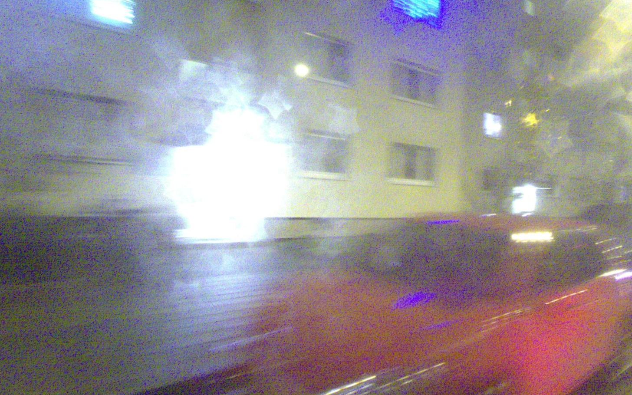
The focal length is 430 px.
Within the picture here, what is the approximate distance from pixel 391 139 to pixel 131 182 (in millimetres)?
8342

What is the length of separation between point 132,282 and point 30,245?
146 cm

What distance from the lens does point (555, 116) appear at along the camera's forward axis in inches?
1014

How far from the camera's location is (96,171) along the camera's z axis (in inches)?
375

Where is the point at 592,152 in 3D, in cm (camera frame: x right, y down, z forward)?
(1879, -293, 2884)

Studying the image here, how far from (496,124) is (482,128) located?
1634 millimetres

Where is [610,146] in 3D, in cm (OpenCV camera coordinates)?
(2142, -354, 3085)

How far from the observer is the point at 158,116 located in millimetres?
10251

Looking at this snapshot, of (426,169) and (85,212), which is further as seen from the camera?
(426,169)

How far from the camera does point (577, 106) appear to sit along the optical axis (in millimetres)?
27304

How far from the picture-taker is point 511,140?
2312cm

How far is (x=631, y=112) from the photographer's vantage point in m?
32.8

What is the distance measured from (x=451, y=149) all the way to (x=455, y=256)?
43.3ft

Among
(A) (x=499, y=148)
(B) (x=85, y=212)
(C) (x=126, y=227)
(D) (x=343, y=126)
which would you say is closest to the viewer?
(C) (x=126, y=227)

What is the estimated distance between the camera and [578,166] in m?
27.8

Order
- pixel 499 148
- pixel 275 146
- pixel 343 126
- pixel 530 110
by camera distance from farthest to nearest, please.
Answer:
pixel 530 110, pixel 499 148, pixel 343 126, pixel 275 146

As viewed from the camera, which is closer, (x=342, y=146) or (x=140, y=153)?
(x=140, y=153)

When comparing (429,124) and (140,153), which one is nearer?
(140,153)

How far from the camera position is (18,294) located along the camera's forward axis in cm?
581

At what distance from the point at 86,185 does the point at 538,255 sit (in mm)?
9089

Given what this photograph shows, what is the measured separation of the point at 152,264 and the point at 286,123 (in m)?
5.63

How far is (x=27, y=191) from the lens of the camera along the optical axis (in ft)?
25.0

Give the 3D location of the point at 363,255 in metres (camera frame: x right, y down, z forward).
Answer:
(0.41, 0.48, 3.72)
